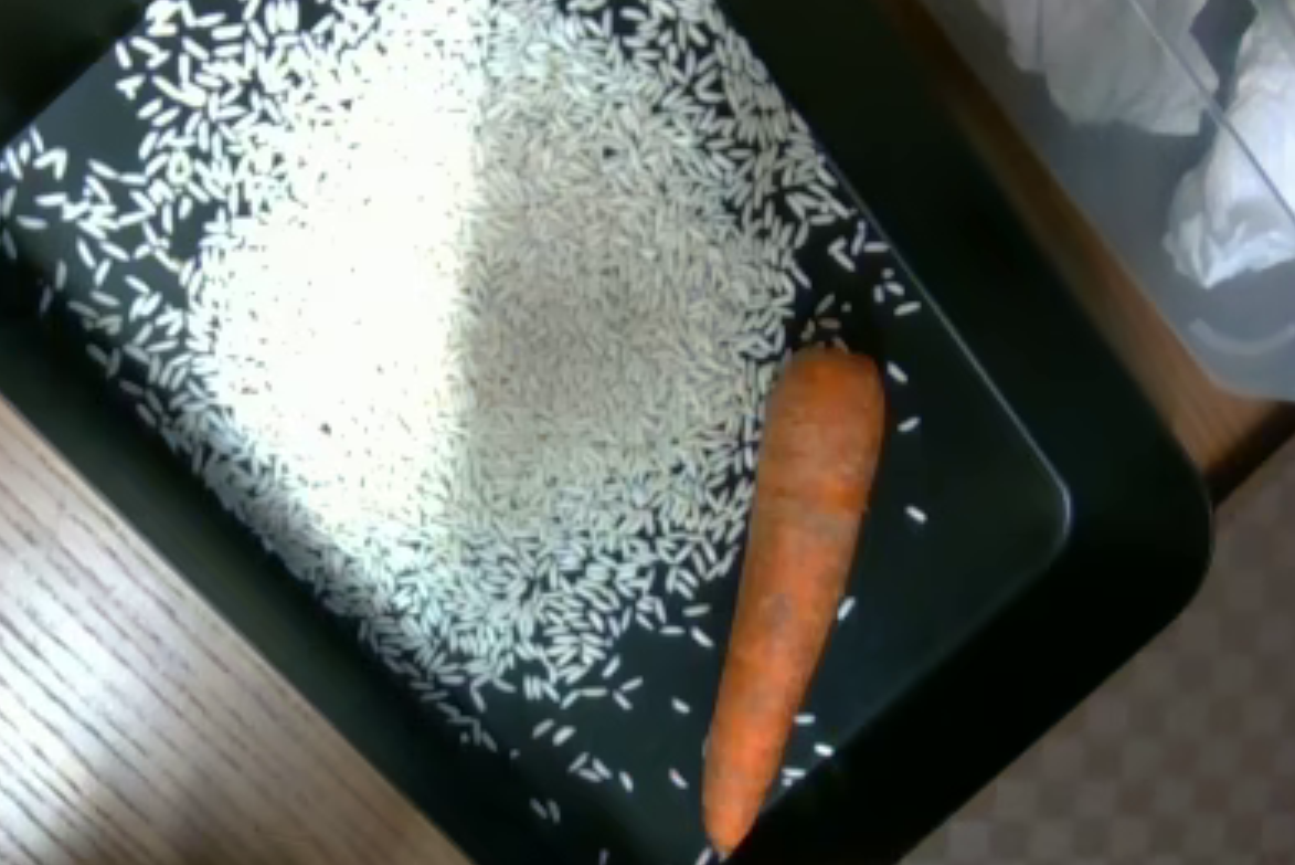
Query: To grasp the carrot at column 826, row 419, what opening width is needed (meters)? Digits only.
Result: 0.022
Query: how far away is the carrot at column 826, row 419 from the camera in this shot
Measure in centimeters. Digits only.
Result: 24.9
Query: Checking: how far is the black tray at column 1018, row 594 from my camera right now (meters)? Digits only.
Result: 0.292
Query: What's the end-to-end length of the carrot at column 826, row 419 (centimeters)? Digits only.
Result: 12.7
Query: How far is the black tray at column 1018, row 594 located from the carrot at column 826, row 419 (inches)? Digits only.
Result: 3.5
